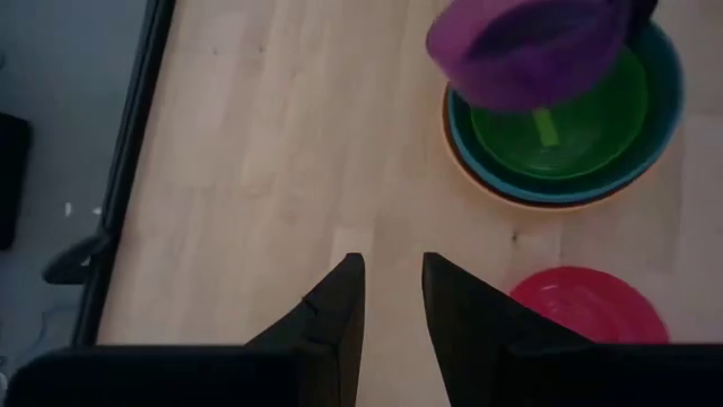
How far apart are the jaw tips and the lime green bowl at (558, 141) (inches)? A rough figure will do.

10 in

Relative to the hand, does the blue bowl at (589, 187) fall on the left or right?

right

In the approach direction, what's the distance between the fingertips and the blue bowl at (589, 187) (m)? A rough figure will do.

0.14 m

